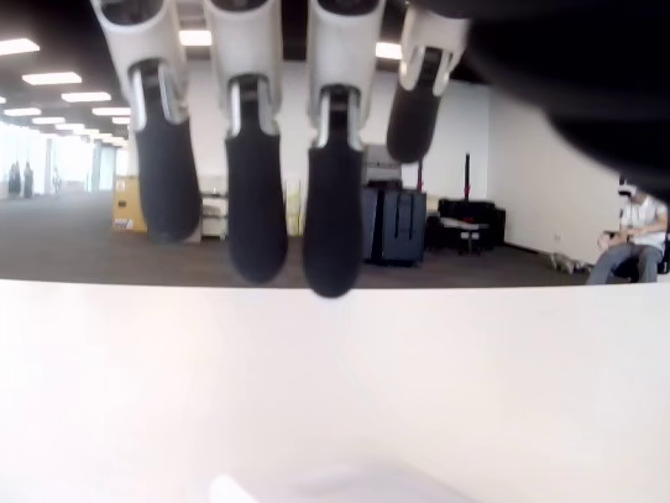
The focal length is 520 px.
Between the spot at pixel x=448, y=424 and the spot at pixel x=220, y=221, the greater distance from the camera belongs to the spot at pixel x=220, y=221.
When the spot at pixel x=574, y=366 and the spot at pixel x=233, y=466 are compared by distance to the camera, the closer is the spot at pixel x=233, y=466.
The depth of the spot at pixel x=509, y=431 is 23 cm.
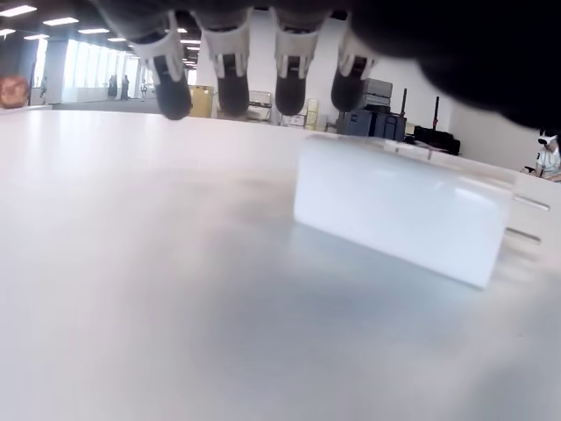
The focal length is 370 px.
Between the spot at pixel x=446, y=205 and the spot at pixel x=303, y=222, the greater distance from the camera belongs to the spot at pixel x=303, y=222.
When the spot at pixel x=507, y=253 and the spot at pixel x=452, y=266 are compared by distance to the camera, the closer is the spot at pixel x=452, y=266.
The depth of the spot at pixel x=412, y=230 is 10 cm.
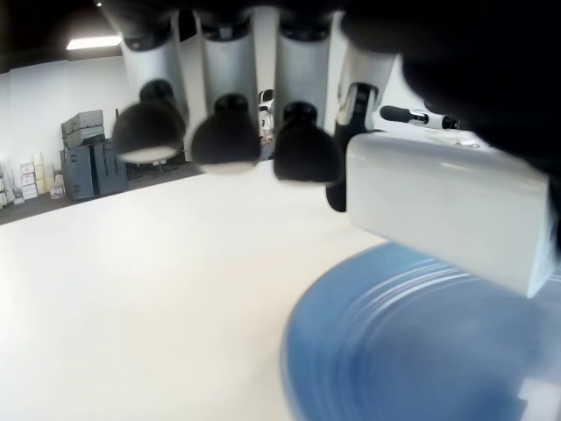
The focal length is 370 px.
Between the spot at pixel x=450, y=291 and the spot at pixel x=62, y=310, the greater distance from the camera belongs to the spot at pixel x=62, y=310.
When the spot at pixel x=116, y=203 and the spot at pixel x=42, y=239 are compared by distance to the camera, the closer is the spot at pixel x=42, y=239.
The depth of the spot at pixel x=330, y=216 is 32 cm.
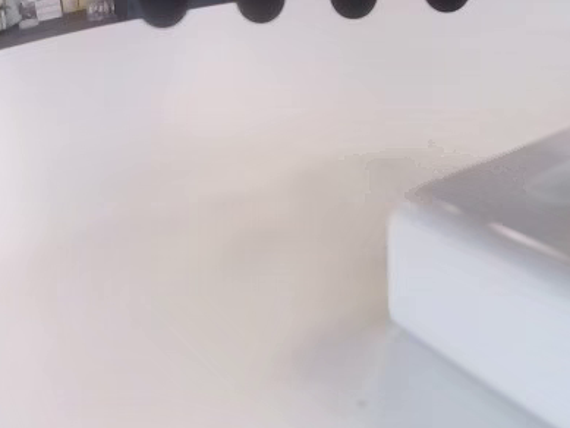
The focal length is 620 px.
Between the spot at pixel x=148, y=135 and the spot at pixel x=522, y=384, the greater distance from the camera belongs to the spot at pixel x=148, y=135.
When the spot at pixel x=452, y=188 and the spot at pixel x=31, y=167 are compared by distance to the camera, the closer is the spot at pixel x=452, y=188.
The depth of the spot at pixel x=113, y=274 is 14 cm.
